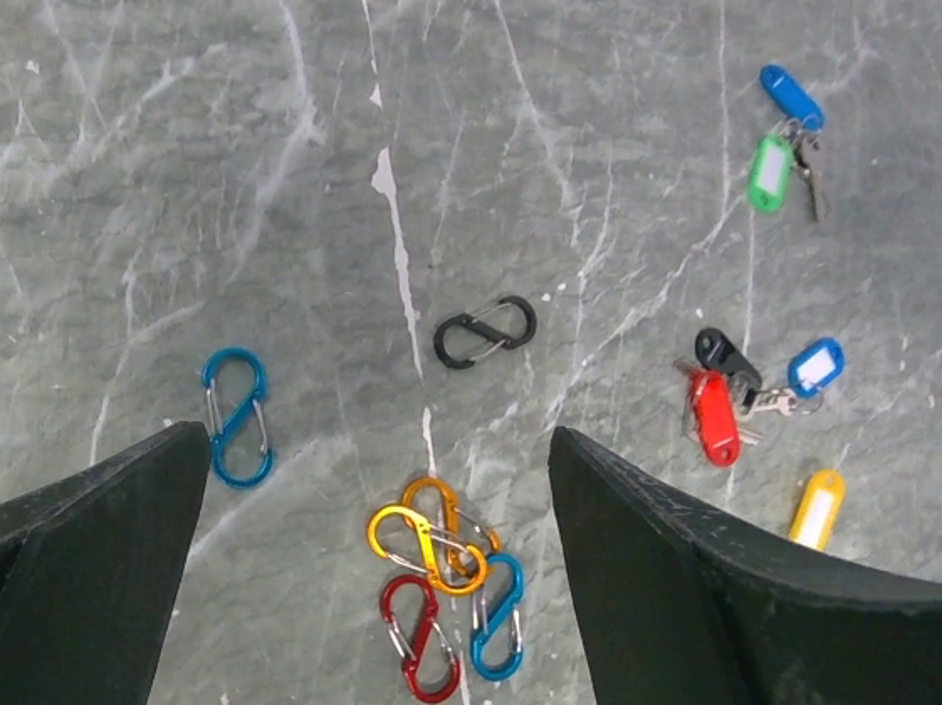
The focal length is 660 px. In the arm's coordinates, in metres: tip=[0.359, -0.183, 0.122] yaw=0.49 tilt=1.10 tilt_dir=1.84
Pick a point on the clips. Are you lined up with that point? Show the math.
Clips: at (439, 544)
Spot straight below the gripper: (296, 459)
Gap right in the picture ≈ 0.059 m
Gap up in the picture ≈ -0.034 m
Picture right, in the arm's axes = (cos(yaw), sin(yaw)) = (cos(0.49), sin(0.49)) = (0.882, 0.471)
Picture up, in the arm's axes = (-sin(yaw), cos(yaw)) = (-0.471, 0.882)
Move = gap right × picture right + gap up × picture up = 0.059 × (0.882, 0.471) + (-0.034) × (-0.471, 0.882) = (0.068, -0.002) m
New position = tip + move = (0.359, -0.183) + (0.068, -0.002) = (0.427, -0.185) m
Length of the move = √(0.068² + (-0.002)²) = 0.068 m
Lined up (within 0.02 m)? 0.068 ≥ 0.02, so no
